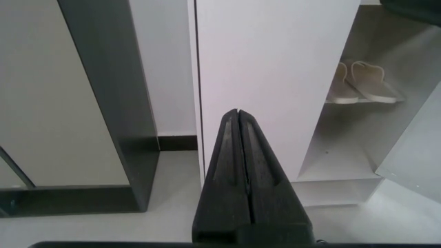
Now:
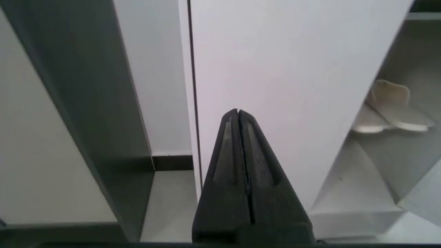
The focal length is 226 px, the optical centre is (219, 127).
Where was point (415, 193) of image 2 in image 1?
[389, 161]
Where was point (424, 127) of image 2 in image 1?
[393, 99]
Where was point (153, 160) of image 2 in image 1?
[158, 140]
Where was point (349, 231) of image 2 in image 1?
[334, 200]
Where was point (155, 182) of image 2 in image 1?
[160, 161]
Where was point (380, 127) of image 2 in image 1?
[355, 100]
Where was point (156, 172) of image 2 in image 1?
[161, 152]
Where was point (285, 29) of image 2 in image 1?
[270, 12]
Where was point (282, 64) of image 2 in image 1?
[269, 40]
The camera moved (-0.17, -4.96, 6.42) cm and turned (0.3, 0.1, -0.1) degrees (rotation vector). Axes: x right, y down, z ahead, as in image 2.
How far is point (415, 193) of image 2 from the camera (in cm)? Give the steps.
In image 1: (389, 161)
Lens distortion: small
Without the rotation = (389, 161) rotated by (-0.3, -0.1, 0.1) degrees = (388, 162)
Shift in y = 162 - 193 = -31 px
Pixels from centre = 162 - 127 = 35 px
Depth = (focal length * move down - pixels from centre * move ahead) / shift = (226 * (-4.96) - 35 * 6.42) / (-31) = (-1120.96 - 224.7) / (-31) = -1345.66 / (-31) = 43.4 cm
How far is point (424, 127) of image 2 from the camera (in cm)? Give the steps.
In image 1: (393, 99)
Lens distortion: small
Without the rotation = (393, 99) rotated by (-0.3, -0.1, 0.1) degrees = (392, 101)
Shift in x = 392 - 424 = -32 px
Pixels from centre = 392 - 219 = 173 px
Depth = (focal length * move right - pixels from centre * move ahead) / shift = (226 * (-0.17) - 173 * 6.42) / (-32) = (-38.42 - 1110.66) / (-32) = -1149.08 / (-32) = 35.9 cm
